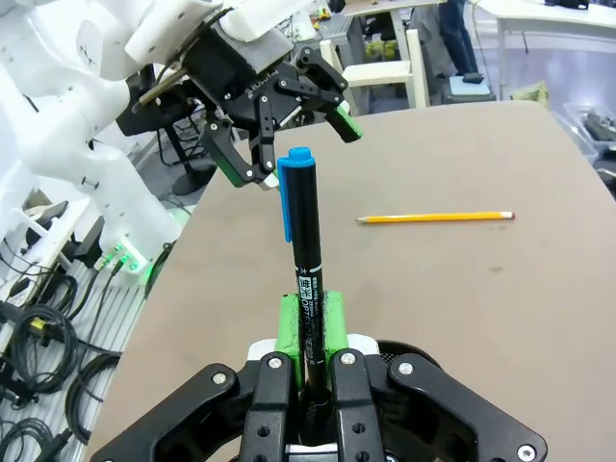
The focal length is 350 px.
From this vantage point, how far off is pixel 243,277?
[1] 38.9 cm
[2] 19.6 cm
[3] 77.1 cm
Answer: [1]
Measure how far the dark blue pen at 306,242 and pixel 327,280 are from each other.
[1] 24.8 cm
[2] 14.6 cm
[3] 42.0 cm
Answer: [1]
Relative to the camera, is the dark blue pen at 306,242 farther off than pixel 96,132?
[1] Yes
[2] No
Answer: [2]
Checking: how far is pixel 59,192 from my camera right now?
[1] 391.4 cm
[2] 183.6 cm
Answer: [2]
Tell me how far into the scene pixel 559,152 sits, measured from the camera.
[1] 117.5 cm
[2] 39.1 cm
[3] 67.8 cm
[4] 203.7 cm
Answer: [2]
